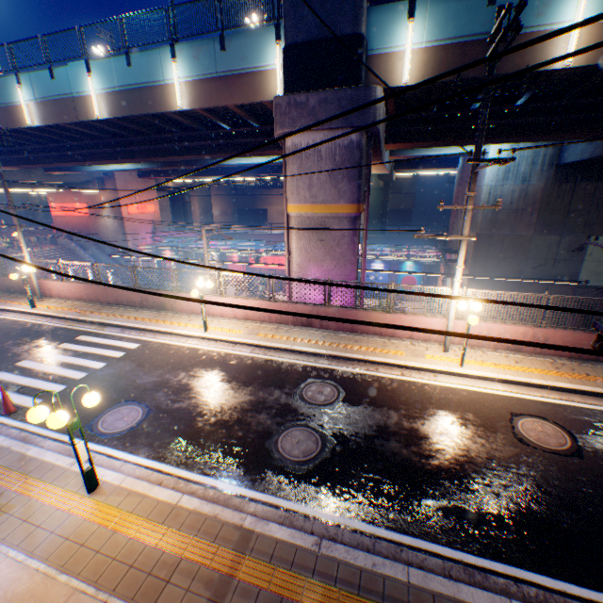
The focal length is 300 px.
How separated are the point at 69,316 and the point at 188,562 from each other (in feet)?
47.3

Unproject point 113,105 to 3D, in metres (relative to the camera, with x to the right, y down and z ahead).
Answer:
(-9.46, -9.84, 15.18)

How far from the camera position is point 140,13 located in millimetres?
13211

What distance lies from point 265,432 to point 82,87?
19.1 metres

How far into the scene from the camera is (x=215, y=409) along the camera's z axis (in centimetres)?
852

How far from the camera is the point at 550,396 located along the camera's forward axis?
8.89 m

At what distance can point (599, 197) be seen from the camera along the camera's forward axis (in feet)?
57.2

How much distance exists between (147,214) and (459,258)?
41875mm

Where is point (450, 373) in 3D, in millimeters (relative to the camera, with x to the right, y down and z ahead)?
(4907, 2368, 9906)

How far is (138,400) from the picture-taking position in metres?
8.92

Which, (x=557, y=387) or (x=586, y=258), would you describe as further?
(x=586, y=258)

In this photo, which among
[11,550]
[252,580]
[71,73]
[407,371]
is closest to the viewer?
[252,580]

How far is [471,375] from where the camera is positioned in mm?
9719

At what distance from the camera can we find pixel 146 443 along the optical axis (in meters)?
7.38

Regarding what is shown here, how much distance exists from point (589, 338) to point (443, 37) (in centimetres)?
1151

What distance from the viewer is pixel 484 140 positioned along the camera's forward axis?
1427 centimetres

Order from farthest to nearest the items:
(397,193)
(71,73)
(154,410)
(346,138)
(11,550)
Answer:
1. (397,193)
2. (71,73)
3. (346,138)
4. (154,410)
5. (11,550)

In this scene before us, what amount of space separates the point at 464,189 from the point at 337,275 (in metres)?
17.5

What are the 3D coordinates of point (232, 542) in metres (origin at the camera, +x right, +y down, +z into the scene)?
(-1.16, 4.02, 5.04)

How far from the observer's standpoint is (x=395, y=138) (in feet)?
49.0

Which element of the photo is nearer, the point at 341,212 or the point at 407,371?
the point at 407,371

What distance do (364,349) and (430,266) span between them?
2245cm
